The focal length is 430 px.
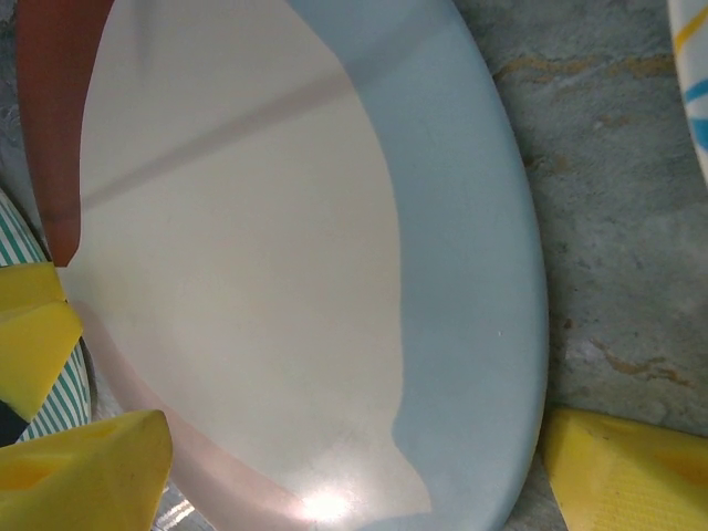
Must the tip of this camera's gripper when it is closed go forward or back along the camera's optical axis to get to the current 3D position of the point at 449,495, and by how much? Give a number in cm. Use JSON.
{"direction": "forward", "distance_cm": 2.2}

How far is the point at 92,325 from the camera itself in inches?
9.60

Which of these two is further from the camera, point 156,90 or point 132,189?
point 132,189

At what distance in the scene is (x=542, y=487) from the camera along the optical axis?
3.86 inches

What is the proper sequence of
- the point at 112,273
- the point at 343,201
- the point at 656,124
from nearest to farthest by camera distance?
1. the point at 656,124
2. the point at 343,201
3. the point at 112,273

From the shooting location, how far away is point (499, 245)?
8.7cm

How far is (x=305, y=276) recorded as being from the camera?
4.92 inches

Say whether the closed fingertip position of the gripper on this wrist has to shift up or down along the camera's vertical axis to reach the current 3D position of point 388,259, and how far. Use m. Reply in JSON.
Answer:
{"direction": "up", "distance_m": 0.037}

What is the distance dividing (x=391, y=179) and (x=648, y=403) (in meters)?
0.067

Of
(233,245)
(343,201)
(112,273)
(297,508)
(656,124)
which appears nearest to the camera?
(656,124)

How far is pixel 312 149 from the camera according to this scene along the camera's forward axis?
110 millimetres

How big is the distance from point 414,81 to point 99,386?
0.285m

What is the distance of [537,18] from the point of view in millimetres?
72

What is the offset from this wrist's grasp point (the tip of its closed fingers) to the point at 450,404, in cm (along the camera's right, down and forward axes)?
(2.2, -0.1, 1.3)

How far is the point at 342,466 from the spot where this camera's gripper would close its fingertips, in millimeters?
57

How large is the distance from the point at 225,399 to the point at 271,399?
0.106ft

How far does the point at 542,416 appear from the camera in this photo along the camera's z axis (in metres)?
0.093

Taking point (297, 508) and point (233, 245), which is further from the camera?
point (297, 508)

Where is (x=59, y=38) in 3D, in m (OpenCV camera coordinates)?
(-0.114, -0.088, 0.164)

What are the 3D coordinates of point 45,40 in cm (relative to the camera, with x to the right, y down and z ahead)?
(-12.3, -9.0, 17.0)

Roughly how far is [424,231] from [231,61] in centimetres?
7.3

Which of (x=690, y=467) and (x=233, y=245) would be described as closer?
(x=690, y=467)

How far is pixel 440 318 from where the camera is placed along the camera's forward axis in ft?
0.331

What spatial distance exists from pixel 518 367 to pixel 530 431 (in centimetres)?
1.6

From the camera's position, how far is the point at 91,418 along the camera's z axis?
0.297 m

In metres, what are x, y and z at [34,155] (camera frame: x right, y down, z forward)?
(-0.158, -0.054, 0.210)
